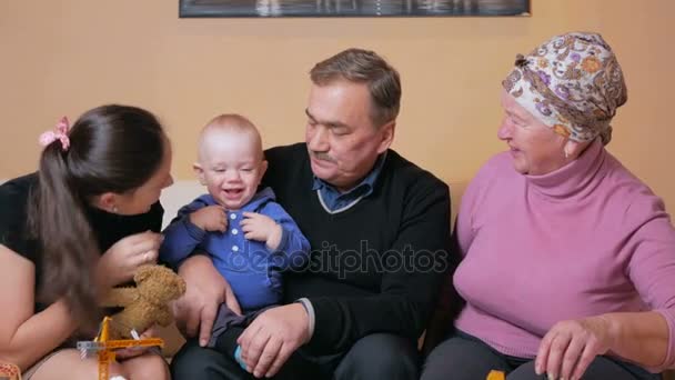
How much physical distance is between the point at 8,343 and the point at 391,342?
775 mm

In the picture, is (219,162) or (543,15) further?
(543,15)

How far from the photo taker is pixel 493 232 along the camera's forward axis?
80.7 inches

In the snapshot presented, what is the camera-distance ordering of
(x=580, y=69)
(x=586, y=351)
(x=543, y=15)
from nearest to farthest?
(x=586, y=351), (x=580, y=69), (x=543, y=15)

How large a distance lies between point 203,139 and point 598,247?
91cm

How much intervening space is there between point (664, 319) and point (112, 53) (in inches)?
72.3

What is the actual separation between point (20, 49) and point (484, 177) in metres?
1.54

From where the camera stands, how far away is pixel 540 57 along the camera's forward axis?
1.96 meters

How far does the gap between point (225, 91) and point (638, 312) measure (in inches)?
59.3

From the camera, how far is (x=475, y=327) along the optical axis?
6.82 ft

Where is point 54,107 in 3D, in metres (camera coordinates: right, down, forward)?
(-0.88, -0.26, 2.84)

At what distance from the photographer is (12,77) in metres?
2.83

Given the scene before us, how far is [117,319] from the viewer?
1919mm

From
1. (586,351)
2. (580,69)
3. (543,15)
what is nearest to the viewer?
(586,351)

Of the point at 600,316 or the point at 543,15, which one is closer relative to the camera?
the point at 600,316

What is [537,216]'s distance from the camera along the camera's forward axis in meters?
2.01

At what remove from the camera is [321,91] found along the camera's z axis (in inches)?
82.1

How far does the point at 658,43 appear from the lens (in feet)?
9.18

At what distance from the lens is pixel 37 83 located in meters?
2.83

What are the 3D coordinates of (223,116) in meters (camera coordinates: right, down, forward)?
(-0.27, -0.17, 2.13)

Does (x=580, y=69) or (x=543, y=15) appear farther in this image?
(x=543, y=15)

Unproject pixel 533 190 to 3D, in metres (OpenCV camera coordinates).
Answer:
(0.44, 0.00, 2.04)

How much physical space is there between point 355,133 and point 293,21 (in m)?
0.81
